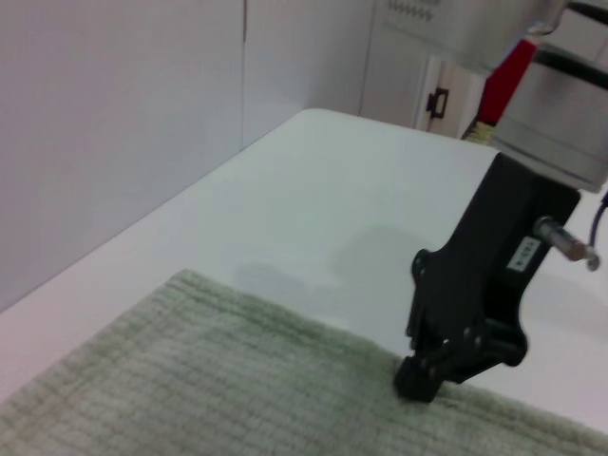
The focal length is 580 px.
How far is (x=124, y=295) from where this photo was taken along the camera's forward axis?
0.368m

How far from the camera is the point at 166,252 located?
41.1 centimetres

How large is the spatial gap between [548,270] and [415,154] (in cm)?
20.8

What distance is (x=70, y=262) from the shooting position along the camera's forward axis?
392mm

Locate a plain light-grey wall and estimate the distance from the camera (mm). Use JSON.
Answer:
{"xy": [115, 114], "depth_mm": 397}

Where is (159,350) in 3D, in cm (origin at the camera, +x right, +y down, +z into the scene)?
(-7.7, 6.7, 32.4)

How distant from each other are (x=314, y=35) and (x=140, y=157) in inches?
12.84

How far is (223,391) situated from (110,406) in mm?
56

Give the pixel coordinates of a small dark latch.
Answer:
[437,100]

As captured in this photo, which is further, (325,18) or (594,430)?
(325,18)

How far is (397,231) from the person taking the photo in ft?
1.496

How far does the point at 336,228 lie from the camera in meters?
0.454

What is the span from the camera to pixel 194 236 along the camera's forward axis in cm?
43.2

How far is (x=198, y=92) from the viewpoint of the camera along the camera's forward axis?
482mm

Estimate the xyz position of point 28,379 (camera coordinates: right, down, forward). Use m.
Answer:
(-0.140, 0.078, 0.304)

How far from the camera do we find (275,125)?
63.3 centimetres

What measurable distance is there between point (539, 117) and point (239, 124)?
1.193 feet

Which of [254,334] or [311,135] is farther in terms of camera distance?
[311,135]

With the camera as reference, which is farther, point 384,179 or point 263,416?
point 384,179
